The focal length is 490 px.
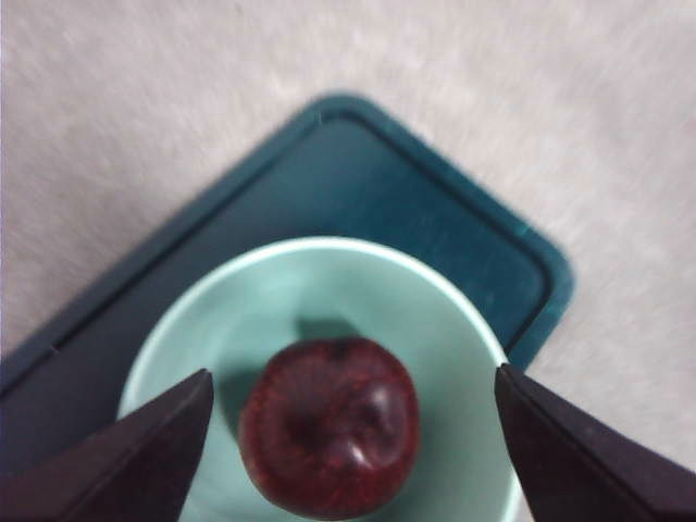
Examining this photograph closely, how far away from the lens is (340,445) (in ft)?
0.480

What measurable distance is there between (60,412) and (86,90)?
6.16 inches

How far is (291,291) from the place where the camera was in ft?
0.633

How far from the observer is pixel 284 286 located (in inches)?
7.40

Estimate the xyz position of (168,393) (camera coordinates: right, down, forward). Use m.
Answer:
(-0.041, 0.028, 0.107)

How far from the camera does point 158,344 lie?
0.503 ft

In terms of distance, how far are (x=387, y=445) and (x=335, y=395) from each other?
22 millimetres

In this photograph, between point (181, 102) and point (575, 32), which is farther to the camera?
point (575, 32)

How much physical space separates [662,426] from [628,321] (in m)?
0.049

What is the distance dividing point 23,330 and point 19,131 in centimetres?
9.9

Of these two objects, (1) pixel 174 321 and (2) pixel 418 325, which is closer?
(1) pixel 174 321

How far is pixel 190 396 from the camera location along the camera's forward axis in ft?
0.350

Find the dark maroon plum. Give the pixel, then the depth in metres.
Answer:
(330, 426), 0.148 metres

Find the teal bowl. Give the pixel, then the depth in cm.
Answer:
(435,305), 18.0 cm

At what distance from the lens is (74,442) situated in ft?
0.622

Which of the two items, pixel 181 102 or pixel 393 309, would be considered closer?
pixel 393 309

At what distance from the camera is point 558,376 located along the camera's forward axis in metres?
0.225

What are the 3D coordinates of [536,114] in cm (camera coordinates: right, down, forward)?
(10.2, -8.3, 27.9)

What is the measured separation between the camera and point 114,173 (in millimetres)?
235
